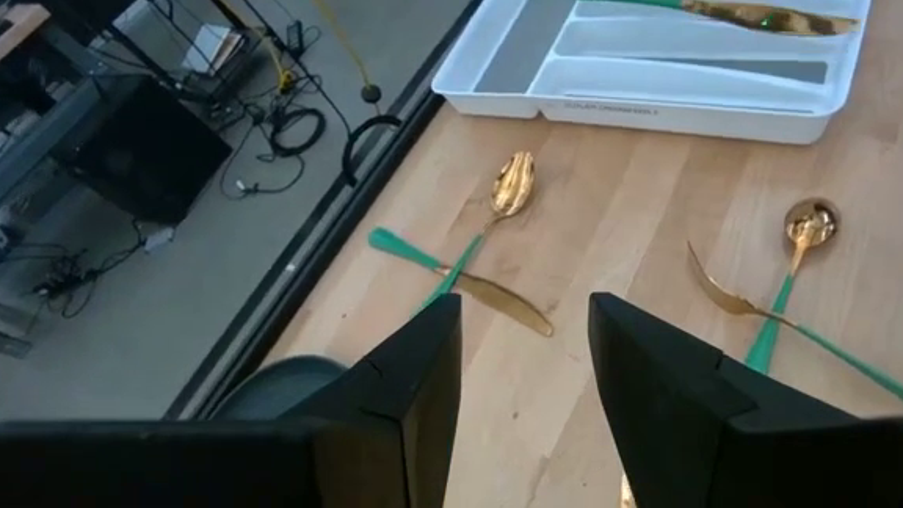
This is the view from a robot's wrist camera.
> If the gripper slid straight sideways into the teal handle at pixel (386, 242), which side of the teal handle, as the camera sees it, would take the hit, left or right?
right
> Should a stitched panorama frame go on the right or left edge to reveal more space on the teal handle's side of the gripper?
left
